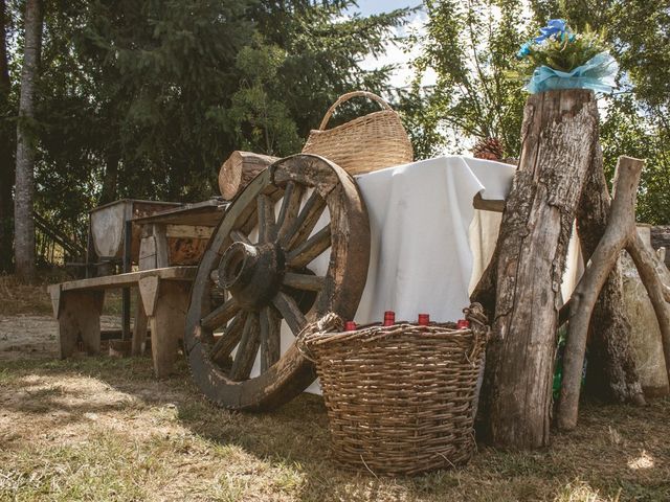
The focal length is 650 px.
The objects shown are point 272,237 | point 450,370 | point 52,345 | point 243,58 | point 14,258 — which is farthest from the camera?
point 14,258

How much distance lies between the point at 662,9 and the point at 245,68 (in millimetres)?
7919

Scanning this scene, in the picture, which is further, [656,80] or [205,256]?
[656,80]

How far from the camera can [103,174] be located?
11344mm

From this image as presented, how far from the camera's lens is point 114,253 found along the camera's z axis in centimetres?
665

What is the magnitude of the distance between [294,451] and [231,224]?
59.3 inches

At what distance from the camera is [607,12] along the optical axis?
11922 millimetres

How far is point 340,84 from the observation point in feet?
32.5

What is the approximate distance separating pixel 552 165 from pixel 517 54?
61cm

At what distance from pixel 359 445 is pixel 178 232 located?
147 inches

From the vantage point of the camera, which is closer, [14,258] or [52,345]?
[52,345]

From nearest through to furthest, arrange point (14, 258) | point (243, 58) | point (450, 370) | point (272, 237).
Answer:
point (450, 370), point (272, 237), point (243, 58), point (14, 258)

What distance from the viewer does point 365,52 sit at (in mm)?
10305

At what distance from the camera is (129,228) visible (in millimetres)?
5891

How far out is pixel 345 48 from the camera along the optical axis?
9898 millimetres

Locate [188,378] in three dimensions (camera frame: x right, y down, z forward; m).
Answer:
(-0.83, 0.72, 3.73)

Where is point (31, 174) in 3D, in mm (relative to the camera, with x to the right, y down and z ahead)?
(-4572, -1161, 9875)

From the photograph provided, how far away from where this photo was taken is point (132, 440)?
2.38 metres

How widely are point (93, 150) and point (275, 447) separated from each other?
32.0 ft

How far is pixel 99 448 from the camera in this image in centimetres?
224

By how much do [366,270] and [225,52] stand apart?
267 inches

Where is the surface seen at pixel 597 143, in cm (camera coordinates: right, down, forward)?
(107, -44, 267)

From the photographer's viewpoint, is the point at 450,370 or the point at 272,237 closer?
the point at 450,370
